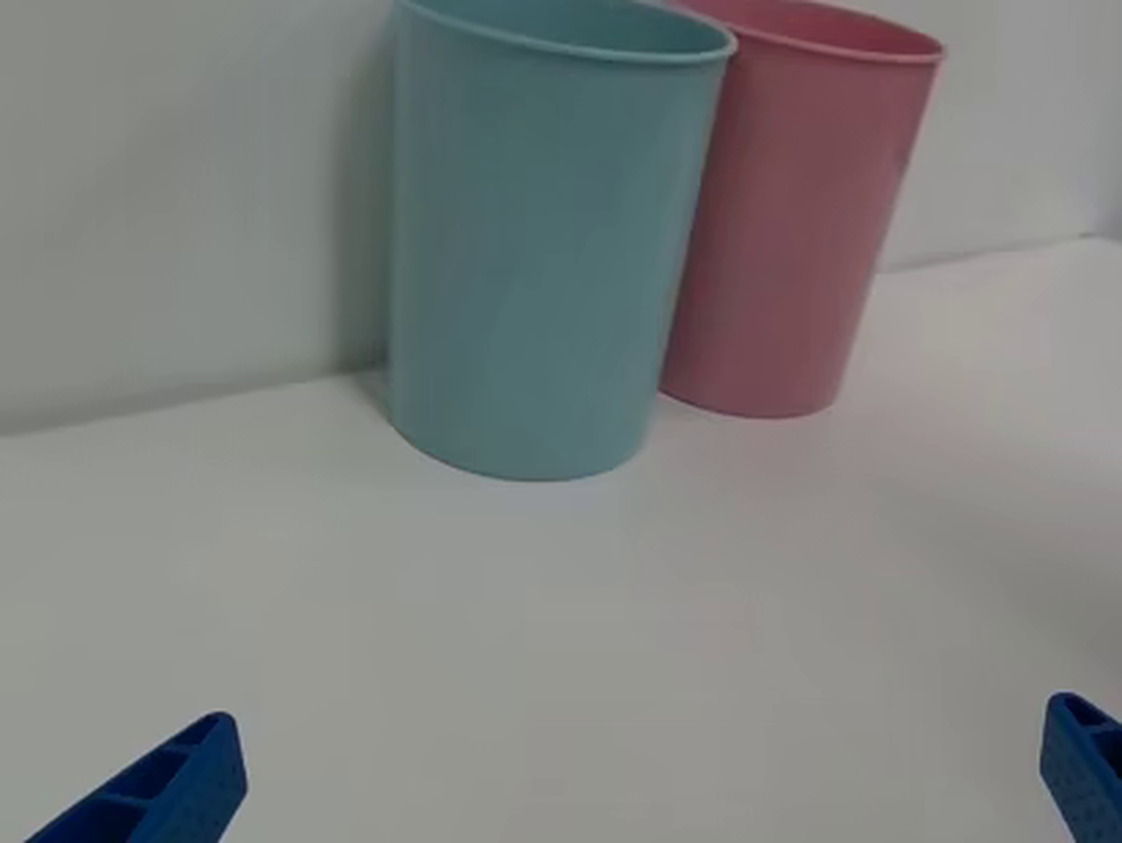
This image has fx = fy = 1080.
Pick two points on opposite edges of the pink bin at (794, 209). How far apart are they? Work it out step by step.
True size: about 27.0 cm
Edge pixels: (797, 418), (806, 0)
Apparent size = sqrt((806 - 797)^2 + (418 - 0)^2) = 418 px
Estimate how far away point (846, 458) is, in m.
0.65
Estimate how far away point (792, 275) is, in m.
0.62
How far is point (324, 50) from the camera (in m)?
0.55
